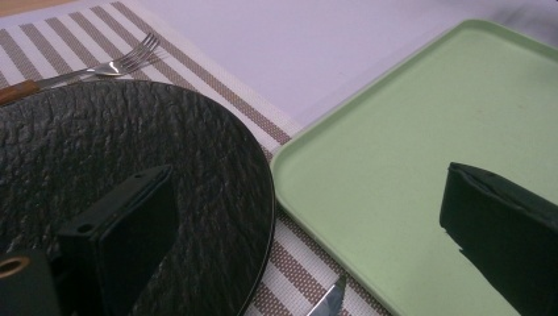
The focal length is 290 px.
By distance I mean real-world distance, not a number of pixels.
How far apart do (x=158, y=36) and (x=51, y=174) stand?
18.6cm

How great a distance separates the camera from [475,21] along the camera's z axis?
361 mm

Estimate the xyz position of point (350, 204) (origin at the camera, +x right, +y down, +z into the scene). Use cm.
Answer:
(4.8, 3.1, 19.2)

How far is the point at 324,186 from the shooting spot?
0.199m

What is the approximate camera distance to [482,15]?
1.299 feet

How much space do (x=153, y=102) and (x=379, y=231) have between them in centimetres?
18.3

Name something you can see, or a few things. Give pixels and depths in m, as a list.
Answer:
- tray (408, 132): 0.240 m
- plate (130, 144): 0.195 m

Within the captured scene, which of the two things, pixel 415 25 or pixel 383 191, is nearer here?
pixel 383 191

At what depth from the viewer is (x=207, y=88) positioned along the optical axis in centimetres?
25.4

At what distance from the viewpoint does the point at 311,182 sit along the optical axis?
20.0 centimetres

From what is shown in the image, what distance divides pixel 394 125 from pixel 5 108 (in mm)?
283

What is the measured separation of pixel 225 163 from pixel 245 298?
83 mm

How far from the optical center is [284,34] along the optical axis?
12.75 inches

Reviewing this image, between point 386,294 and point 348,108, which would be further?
point 348,108

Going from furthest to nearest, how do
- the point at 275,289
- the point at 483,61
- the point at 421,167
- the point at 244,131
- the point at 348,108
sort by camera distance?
the point at 483,61, the point at 348,108, the point at 421,167, the point at 244,131, the point at 275,289

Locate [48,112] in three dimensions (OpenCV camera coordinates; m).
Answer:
(-0.158, -0.031, 0.193)

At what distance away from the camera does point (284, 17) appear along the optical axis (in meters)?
0.349

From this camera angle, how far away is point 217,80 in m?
0.262
